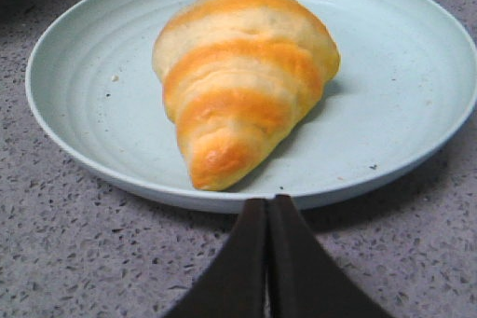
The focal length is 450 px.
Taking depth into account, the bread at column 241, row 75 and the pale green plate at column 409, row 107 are 3.4 inches apart.
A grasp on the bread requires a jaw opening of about 3.0 inches.
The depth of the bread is 7.0 inches.
